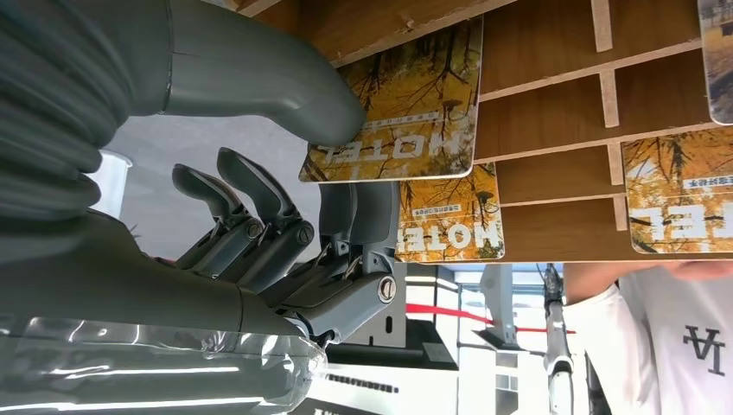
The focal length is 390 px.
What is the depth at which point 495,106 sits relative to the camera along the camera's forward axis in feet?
0.438
